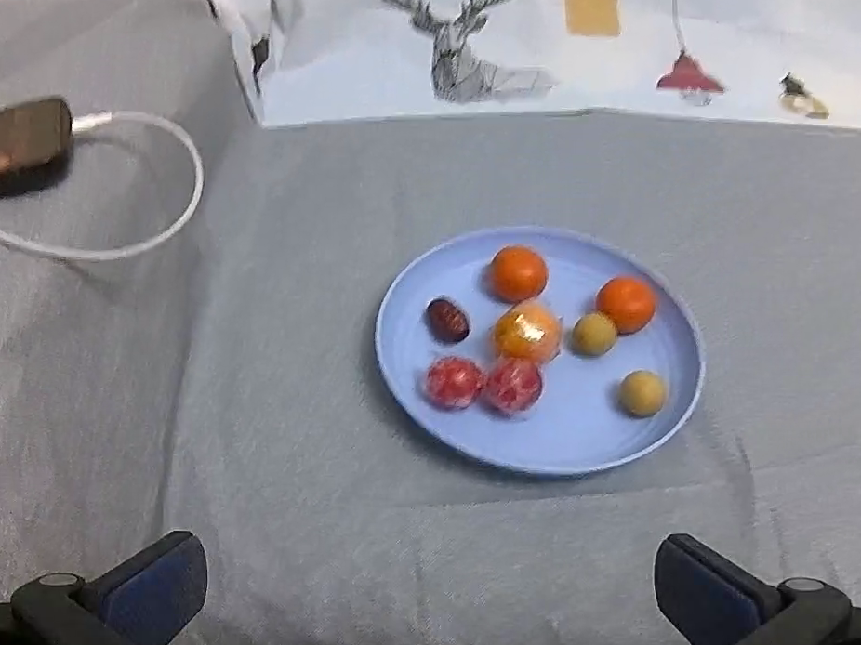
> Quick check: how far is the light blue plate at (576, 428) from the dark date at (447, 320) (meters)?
0.104 meters
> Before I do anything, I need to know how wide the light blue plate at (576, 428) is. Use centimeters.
20.1 centimeters
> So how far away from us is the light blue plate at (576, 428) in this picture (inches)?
15.4 inches
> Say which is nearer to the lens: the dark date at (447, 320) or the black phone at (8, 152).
the black phone
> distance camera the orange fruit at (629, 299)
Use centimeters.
42.9 centimeters
